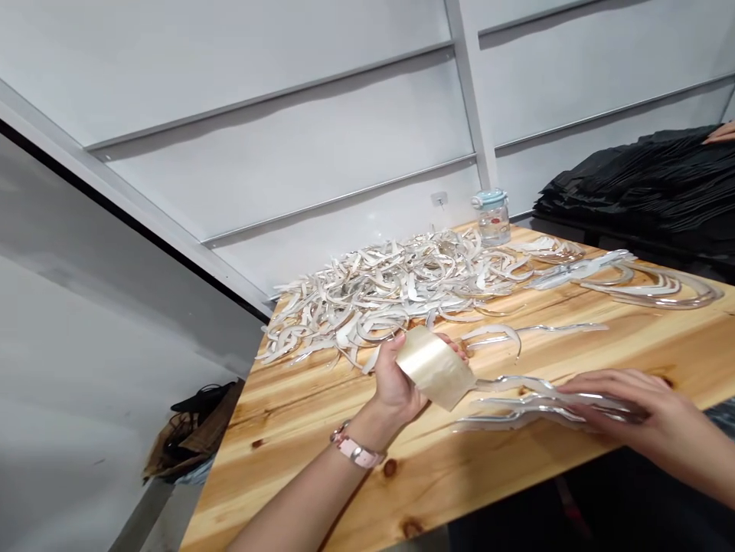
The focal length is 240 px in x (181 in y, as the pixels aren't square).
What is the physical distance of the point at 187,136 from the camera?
63.0 cm

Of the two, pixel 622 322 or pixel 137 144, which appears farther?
pixel 137 144

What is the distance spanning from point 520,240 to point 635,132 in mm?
689

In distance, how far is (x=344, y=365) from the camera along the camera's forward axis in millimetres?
424

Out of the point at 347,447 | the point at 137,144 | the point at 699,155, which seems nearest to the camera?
the point at 347,447

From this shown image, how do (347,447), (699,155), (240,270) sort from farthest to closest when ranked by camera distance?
(240,270), (699,155), (347,447)

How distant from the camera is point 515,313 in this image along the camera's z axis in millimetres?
368

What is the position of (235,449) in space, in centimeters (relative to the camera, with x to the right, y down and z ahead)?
(-17.6, 32.0, 37.3)

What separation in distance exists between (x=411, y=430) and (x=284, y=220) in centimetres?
73.9

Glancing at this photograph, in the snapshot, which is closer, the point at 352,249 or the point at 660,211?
the point at 660,211

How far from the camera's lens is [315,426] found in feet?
1.140

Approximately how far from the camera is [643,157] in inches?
16.99

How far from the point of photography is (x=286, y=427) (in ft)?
1.209

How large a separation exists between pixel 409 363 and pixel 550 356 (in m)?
0.193

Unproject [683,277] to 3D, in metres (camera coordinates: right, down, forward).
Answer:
(0.473, 0.003, 0.281)

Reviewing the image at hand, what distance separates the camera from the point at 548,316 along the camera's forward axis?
13.27 inches

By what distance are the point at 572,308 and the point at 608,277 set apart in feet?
0.369

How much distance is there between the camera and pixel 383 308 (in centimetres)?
51.8

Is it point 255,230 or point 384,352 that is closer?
point 384,352

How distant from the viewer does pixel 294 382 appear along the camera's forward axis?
0.442 m

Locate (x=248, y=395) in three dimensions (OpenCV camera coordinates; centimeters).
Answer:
(-19.8, 27.6, 46.2)

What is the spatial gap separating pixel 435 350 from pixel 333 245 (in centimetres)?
66.0

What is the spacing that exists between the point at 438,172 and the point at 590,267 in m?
0.554
